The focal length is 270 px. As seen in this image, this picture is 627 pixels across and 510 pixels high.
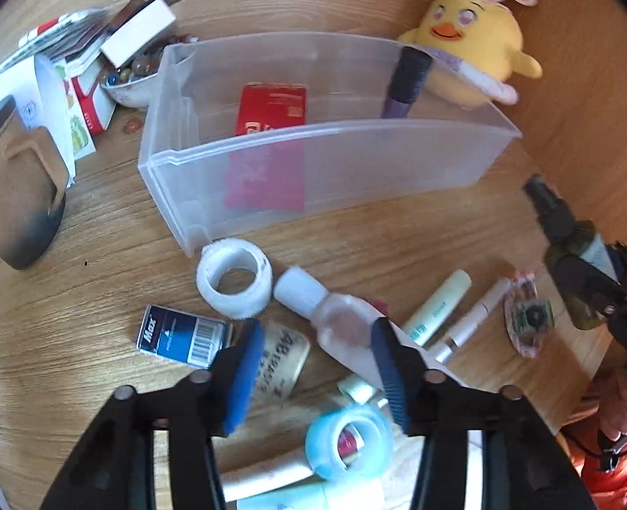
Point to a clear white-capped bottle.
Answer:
(332,315)

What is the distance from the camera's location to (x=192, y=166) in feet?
0.322

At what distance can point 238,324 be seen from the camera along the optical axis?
0.460 feet

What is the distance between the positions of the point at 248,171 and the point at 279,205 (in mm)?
40

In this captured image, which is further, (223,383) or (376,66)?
(376,66)

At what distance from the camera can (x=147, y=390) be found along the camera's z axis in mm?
114

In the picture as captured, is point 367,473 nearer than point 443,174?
Yes

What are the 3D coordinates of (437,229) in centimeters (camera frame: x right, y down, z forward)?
(9.4, -2.0, 18.9)

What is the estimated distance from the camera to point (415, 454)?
0.374ft

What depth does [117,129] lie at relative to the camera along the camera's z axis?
207 mm

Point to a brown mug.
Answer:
(10, 182)

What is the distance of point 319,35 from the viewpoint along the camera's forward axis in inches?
7.41

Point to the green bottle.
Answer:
[579,253]

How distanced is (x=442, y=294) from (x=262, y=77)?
0.780ft

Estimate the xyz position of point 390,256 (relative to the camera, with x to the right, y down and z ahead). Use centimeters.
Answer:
(5.0, 0.1, 17.2)

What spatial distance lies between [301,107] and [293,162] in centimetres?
10.8

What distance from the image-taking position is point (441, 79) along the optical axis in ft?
0.730

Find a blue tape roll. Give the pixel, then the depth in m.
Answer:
[349, 439], 0.105 m

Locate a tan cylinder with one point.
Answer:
[279,360]

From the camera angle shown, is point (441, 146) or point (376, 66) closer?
point (441, 146)

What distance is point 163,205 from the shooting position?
109mm

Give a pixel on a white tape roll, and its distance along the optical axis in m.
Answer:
[235, 279], 0.152 m

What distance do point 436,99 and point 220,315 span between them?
11.23 inches
